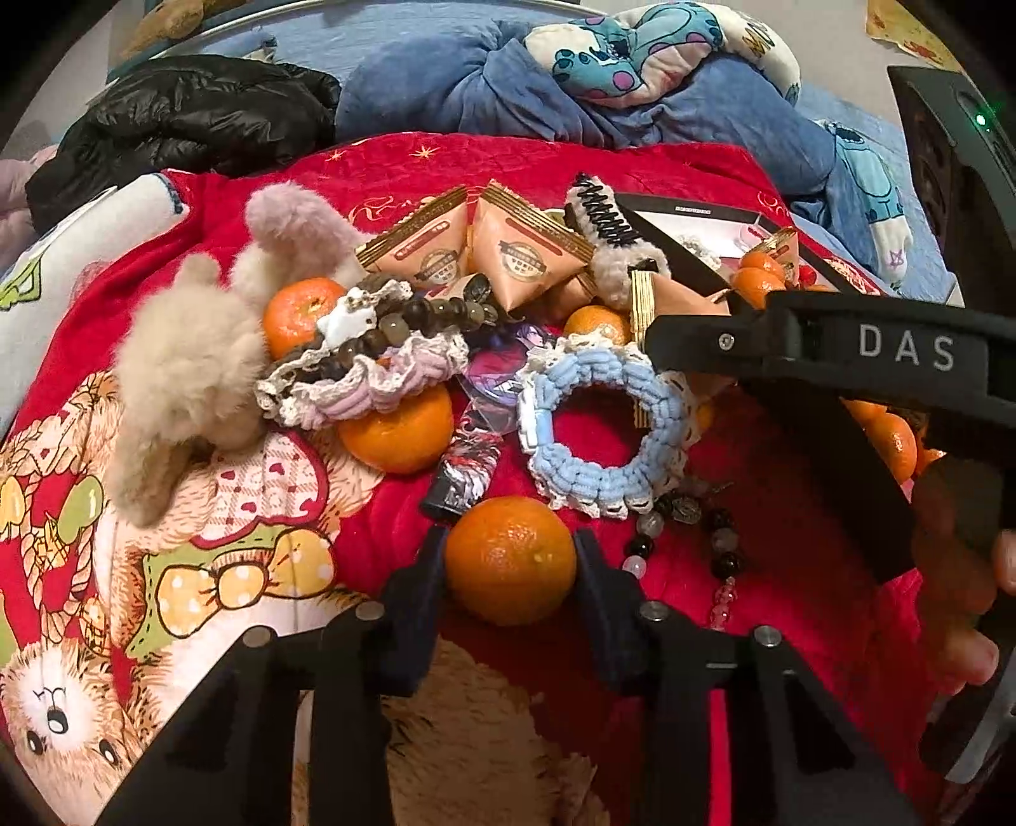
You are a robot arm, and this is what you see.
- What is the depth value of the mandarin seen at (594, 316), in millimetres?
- Roughly 152 mm.
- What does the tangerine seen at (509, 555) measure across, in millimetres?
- Roughly 36 mm.
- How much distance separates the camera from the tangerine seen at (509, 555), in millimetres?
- Roughly 97 mm.
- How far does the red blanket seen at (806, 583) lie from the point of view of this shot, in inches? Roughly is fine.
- Roughly 4 in.
